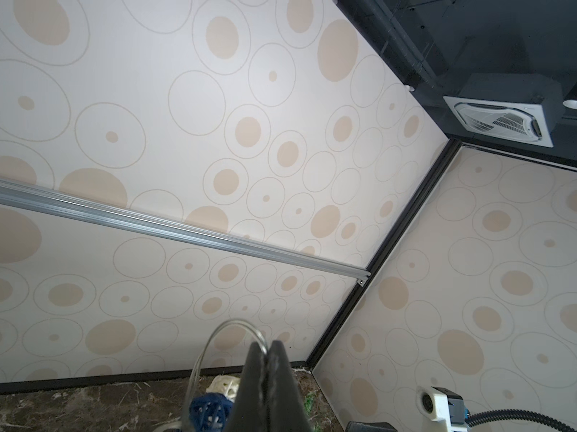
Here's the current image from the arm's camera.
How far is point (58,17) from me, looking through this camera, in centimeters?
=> 30.5 cm
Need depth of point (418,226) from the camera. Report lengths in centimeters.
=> 88.3 cm
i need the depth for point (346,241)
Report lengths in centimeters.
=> 83.1 cm
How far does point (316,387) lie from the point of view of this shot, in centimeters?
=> 91.6 cm
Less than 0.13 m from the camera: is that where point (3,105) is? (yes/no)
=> No
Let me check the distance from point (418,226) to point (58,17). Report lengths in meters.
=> 0.999 m
